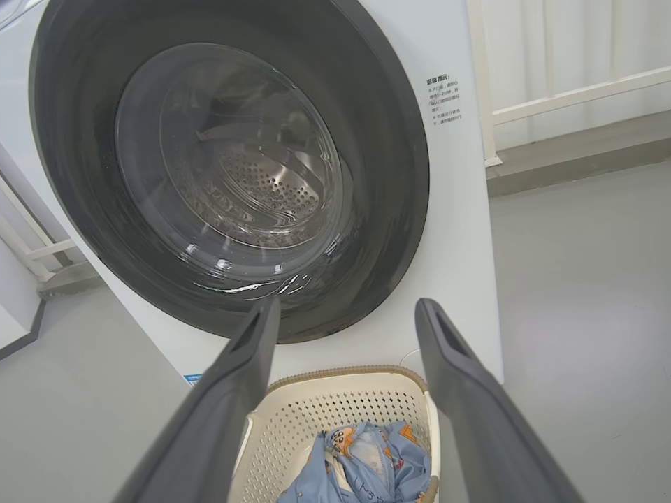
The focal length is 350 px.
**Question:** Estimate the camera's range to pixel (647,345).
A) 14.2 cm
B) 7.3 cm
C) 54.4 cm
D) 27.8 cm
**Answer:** C) 54.4 cm

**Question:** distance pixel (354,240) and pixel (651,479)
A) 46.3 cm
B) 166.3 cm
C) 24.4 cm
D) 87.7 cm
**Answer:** A) 46.3 cm

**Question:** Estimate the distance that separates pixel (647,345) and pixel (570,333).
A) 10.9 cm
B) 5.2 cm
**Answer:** A) 10.9 cm

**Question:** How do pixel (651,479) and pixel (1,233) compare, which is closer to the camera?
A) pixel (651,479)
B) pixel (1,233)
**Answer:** A) pixel (651,479)

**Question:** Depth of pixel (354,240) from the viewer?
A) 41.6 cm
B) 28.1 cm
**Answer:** A) 41.6 cm

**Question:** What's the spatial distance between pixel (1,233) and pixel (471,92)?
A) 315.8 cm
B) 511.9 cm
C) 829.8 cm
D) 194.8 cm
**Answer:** D) 194.8 cm

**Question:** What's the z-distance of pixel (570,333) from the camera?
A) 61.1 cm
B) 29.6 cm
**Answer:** A) 61.1 cm

